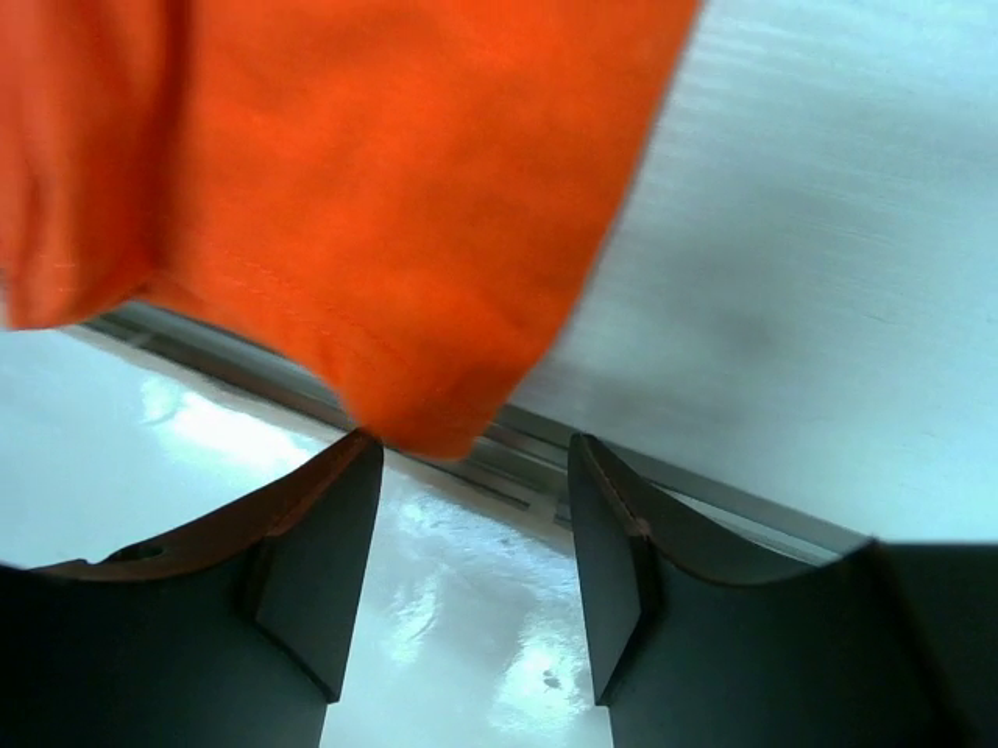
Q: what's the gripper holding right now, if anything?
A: nothing, its jaws are open
Q: Is the cloth seen at 390,187 at a distance of less than 10 centimeters from the tips of the gripper fingers? Write 1 for yes and 0 for no.
A: 1
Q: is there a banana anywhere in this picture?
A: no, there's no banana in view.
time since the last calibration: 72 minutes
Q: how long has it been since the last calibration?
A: 72 minutes
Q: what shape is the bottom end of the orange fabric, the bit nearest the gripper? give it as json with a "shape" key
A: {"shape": "tapered blunt point"}
